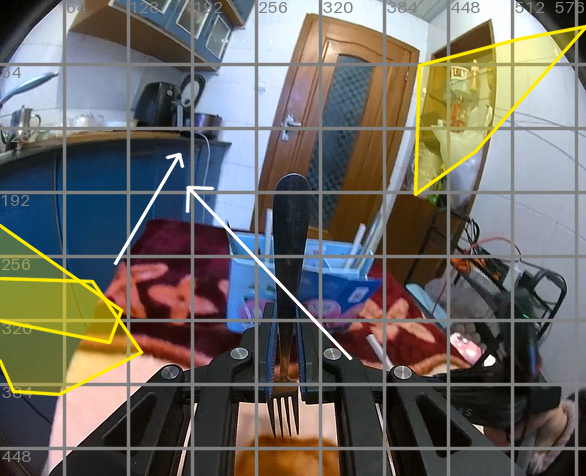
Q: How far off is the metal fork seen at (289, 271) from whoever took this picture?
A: 9.9 centimeters
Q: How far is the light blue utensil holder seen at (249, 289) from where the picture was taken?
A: 23.7 centimeters
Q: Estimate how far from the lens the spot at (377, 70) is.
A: 108.4 centimeters
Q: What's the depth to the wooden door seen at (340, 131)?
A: 131.1 centimeters
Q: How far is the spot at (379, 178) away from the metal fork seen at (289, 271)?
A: 154.1 centimeters
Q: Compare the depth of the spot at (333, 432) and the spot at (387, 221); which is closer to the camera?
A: the spot at (333, 432)
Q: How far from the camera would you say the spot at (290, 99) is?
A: 123.2 centimeters
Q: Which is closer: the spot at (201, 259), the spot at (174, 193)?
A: the spot at (201, 259)
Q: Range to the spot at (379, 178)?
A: 141.3 centimeters
